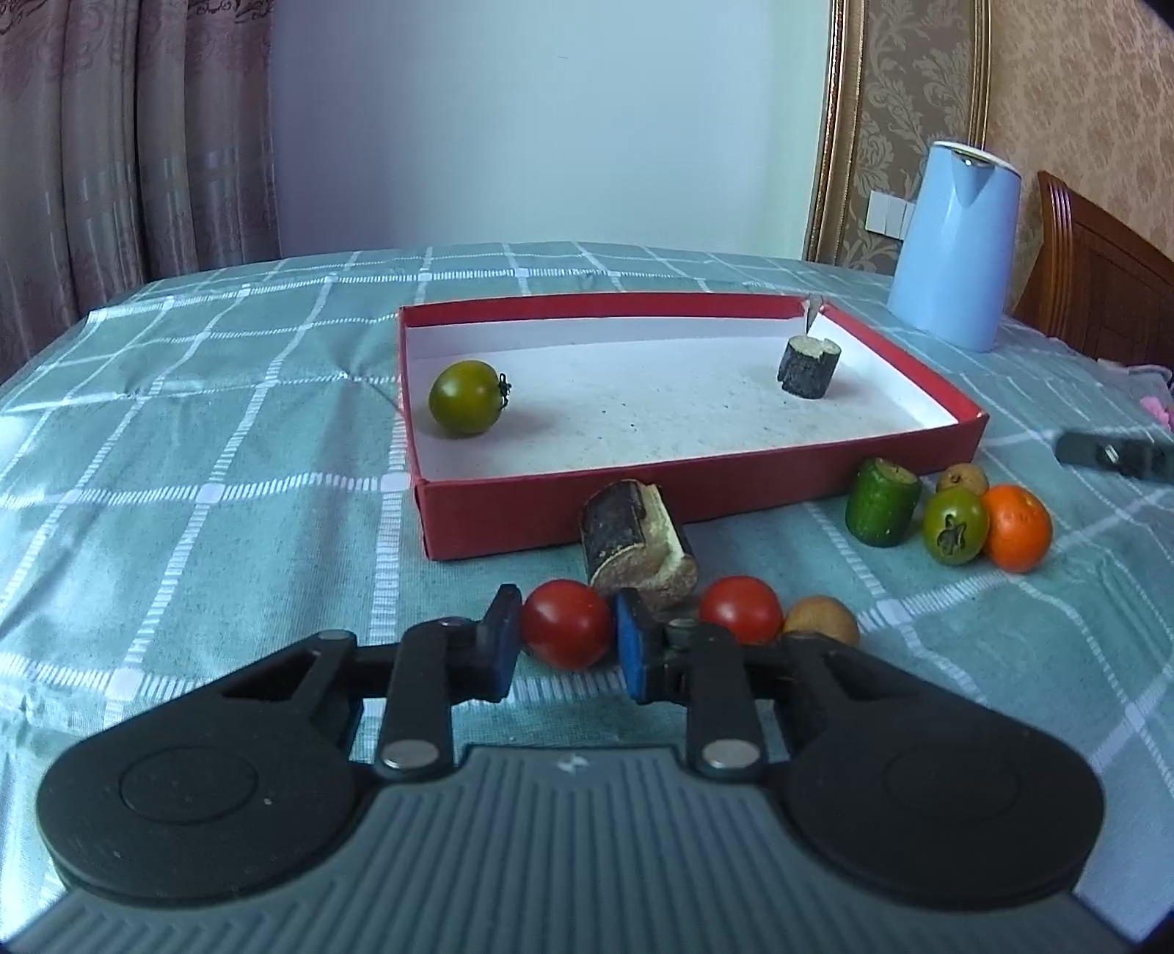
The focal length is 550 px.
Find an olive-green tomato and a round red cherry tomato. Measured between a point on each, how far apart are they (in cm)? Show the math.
Olive-green tomato: pixel (465, 398), depth ≈ 23.6 cm
Round red cherry tomato: pixel (566, 623), depth ≈ 13.8 cm
Offset across the image ≈ 8.4 cm
Depth offset = 23.6 - 13.8 = 9.8 cm
Distance = √(offset across the image² + depth offset²) = √(8.4² + 9.8²) = 12.9 cm
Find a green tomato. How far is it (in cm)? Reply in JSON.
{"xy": [954, 525], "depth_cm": 18.7}
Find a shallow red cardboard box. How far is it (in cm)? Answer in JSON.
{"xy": [513, 509], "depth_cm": 17.8}
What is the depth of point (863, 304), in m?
0.56
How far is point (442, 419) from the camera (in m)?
0.24
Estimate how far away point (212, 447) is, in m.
0.23
